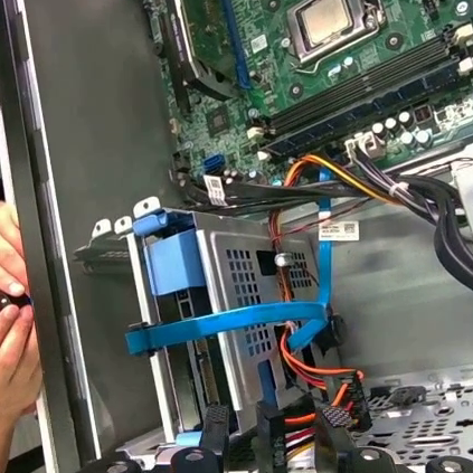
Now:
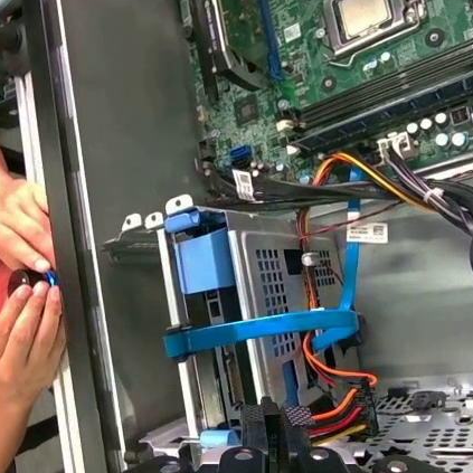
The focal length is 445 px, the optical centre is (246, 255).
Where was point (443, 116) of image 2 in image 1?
[406, 115]
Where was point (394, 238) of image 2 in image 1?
[367, 237]
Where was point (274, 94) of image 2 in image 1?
[244, 103]
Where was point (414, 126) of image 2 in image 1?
[379, 126]
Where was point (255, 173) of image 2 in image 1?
[228, 181]
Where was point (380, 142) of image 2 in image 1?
[347, 143]
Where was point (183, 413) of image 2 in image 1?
[160, 418]
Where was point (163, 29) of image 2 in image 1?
[134, 46]
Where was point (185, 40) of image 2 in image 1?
[156, 56]
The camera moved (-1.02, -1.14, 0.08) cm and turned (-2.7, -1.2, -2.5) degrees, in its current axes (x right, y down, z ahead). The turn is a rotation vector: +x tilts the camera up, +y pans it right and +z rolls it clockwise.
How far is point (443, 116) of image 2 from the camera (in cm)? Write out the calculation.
Match in image 1: (406, 115)
Lens distortion: small
With the camera's turn undone = (406, 115) rotated by (2.7, 1.2, 2.5) degrees = (426, 98)
Parallax in y = 98 - 116 = -18 px
Pixels from centre = 98 - 255 = -157 px
Depth = (focal length · move down - pixels from centre · move ahead) / parallax = (445 · (-1.14) - (-157) · 0.08) / (-18) = (-507.3 - (-12.56)) / (-18) = -494.74 / (-18) = 27.5 cm
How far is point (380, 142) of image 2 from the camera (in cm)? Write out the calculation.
Match in image 1: (347, 143)
Lens distortion: small
With the camera's turn undone = (347, 143) rotated by (2.7, 1.2, 2.5) degrees = (364, 125)
Parallax in y = 125 - 142 = -17 px
Pixels from centre = 125 - 255 = -130 px
Depth = (focal length · move down - pixels from centre · move ahead) / parallax = (445 · (-1.14) - (-130) · 0.08) / (-17) = (-507.3 - (-10.4)) / (-17) = -496.9 / (-17) = 29.2 cm
